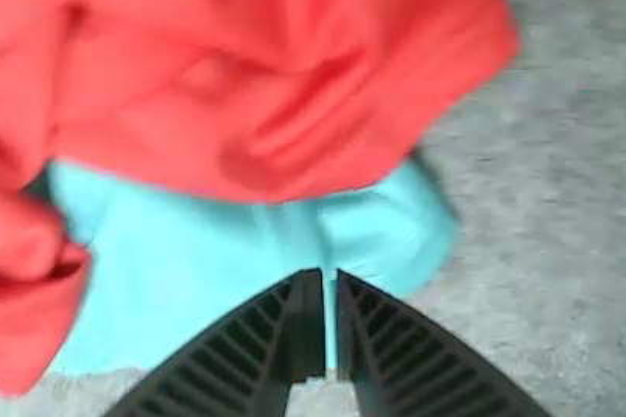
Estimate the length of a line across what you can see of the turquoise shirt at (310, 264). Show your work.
True size: about 11.3 cm
Edge pixels: (92, 269), (443, 261)
Apparent size = sqrt((443 - 92)^2 + (269 - 261)^2) = 351 px
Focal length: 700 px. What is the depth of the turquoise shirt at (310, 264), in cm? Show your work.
Depth = focal length * true size / apparent size = 700 * 11.3 / 351 = 22.5 cm
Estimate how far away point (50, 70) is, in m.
0.167
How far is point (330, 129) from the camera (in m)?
0.210
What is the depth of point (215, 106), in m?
0.190
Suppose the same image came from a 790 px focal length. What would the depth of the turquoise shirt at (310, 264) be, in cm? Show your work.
Depth = focal length * true size / apparent size = 790 * 11.3 / 351 = 25.4 cm
